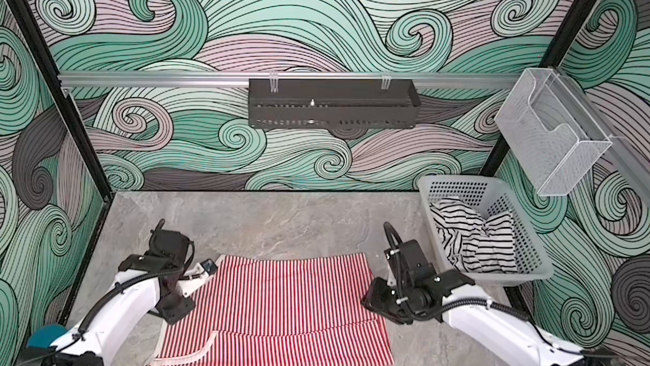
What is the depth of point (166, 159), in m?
1.158
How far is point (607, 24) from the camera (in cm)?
79.1
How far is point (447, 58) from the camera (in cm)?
94.3
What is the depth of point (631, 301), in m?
0.747
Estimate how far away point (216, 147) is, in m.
1.156
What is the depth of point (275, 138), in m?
1.119
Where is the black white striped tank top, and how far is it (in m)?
(473, 242), 1.060 m
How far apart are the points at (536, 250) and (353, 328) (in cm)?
51.0
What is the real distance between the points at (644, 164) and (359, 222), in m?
0.626
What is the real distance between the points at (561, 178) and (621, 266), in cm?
20.4
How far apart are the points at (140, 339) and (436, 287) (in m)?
0.676
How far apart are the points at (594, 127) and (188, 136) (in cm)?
96.5
